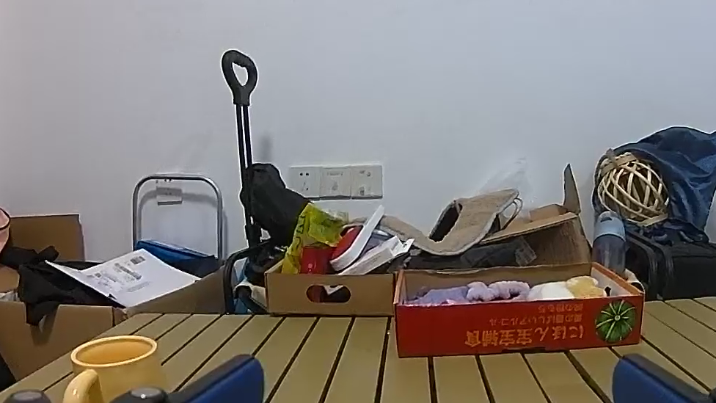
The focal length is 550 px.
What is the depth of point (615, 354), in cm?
67.1
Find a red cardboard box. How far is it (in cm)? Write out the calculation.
Pixel: (571, 323)
Edge pixels: (395, 314), (642, 303)
Apparent span = √((642 - 395)² + (314 - 303)²) = 247 px
True span ≈ 32.9 cm
Distance = focal length · true span / apparent span = 550 · 32.9 / 247 = 73.3 cm
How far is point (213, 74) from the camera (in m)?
1.448
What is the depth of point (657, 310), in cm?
86.2
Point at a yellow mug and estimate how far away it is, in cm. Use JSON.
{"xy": [111, 365], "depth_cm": 43.3}
